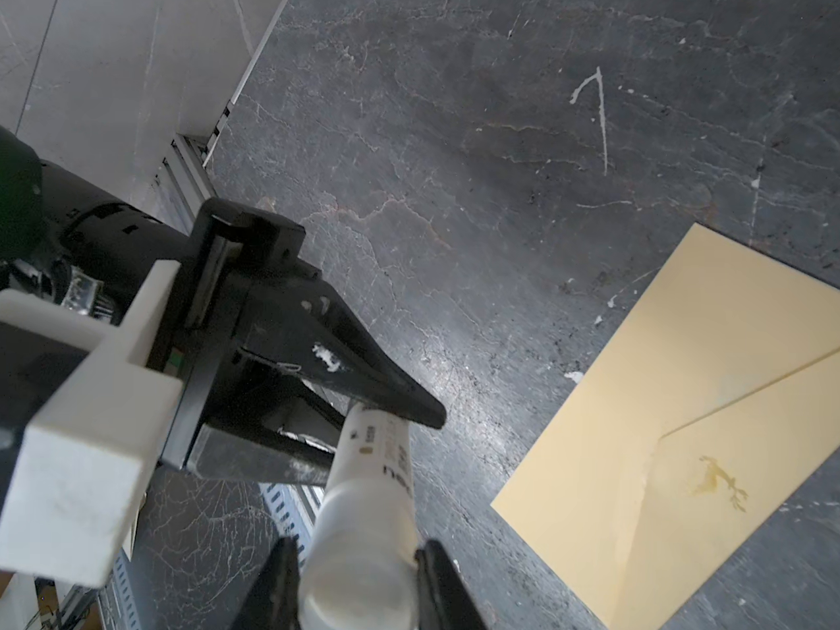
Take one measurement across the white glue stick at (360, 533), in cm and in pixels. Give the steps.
Actual size ≈ 2.2 cm
Edges: (314, 533), (417, 534)
Size in the image = √((417 - 314)² + (534 - 533)²) = 103 px
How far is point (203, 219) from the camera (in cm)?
14.8
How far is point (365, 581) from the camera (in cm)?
8.5
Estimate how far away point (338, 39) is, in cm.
45.2
